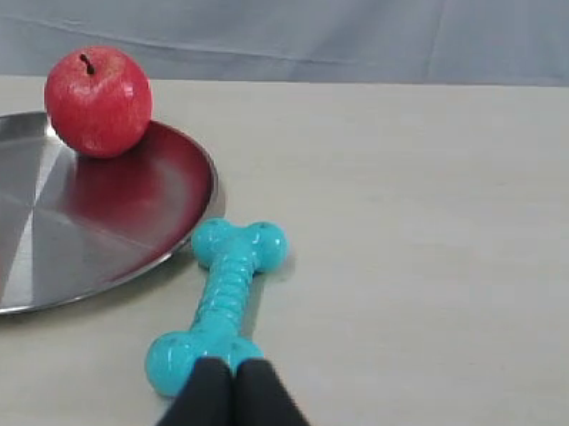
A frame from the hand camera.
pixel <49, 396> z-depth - 13.8 inches
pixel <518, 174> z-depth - 21.6 inches
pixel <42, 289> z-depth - 16.4 inches
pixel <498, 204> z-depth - 20.2 inches
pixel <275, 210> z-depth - 19.7 inches
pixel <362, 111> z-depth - 25.2 inches
